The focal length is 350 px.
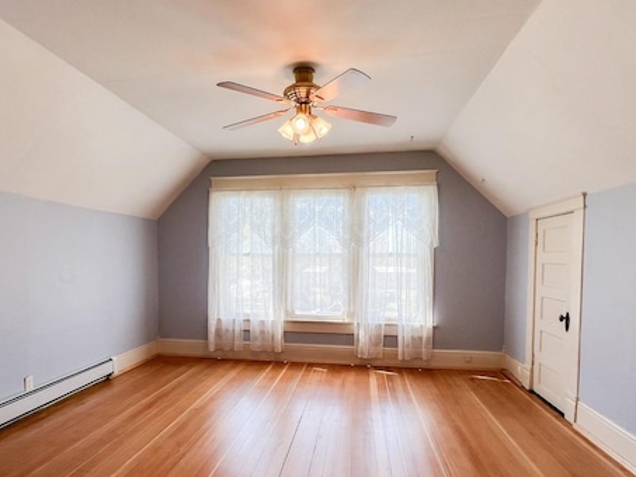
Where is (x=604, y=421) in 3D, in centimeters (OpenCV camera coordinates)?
(205, 133, 253)

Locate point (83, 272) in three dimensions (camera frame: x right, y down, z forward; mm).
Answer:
(-2443, 372, 3535)

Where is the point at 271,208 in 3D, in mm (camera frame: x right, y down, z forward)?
(-613, -361, 4604)

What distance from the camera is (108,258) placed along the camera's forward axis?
12.9 ft

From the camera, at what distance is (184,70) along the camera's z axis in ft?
8.41

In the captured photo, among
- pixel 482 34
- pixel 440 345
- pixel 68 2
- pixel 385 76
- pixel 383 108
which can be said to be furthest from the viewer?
pixel 440 345

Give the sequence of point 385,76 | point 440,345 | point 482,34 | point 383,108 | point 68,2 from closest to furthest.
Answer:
point 68,2
point 482,34
point 385,76
point 383,108
point 440,345

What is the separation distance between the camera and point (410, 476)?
6.95ft

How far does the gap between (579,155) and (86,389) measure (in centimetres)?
479

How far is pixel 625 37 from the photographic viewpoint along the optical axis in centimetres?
181

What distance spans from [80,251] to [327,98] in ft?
9.64

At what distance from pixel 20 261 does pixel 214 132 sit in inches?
84.1

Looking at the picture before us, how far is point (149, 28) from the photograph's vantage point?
2.10 metres

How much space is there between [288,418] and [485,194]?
3.39 m

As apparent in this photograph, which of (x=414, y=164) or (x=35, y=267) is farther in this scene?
(x=414, y=164)

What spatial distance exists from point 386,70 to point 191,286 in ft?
11.7

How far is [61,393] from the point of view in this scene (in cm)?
310

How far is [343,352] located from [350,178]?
221cm

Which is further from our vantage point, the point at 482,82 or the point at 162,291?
the point at 162,291

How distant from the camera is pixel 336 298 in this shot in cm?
449

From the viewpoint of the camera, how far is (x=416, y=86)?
113 inches

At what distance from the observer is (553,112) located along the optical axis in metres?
2.53

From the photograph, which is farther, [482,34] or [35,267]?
[35,267]
